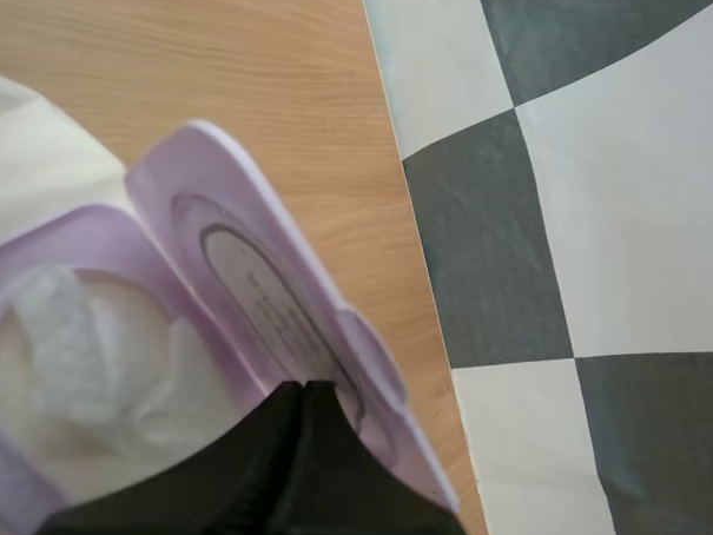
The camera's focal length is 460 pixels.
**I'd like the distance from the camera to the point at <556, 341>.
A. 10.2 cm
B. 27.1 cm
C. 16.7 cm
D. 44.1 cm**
B

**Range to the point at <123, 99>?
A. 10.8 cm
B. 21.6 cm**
B

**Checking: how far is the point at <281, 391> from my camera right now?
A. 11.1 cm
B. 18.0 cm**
A

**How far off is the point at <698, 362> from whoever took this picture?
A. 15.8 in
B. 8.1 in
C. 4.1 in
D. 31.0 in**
B

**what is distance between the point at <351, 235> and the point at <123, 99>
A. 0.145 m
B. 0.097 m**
A

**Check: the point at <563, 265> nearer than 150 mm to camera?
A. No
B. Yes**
A

